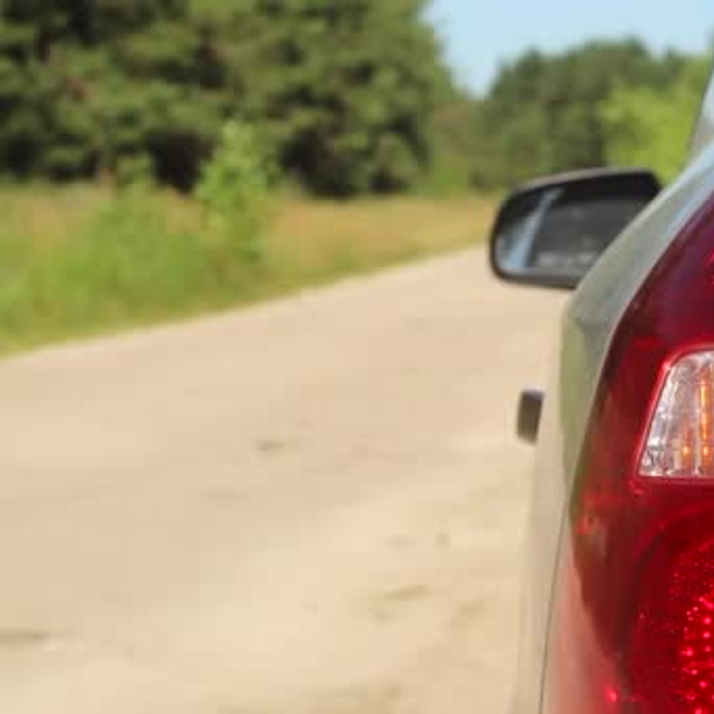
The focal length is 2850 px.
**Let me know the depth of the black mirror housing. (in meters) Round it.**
3.2

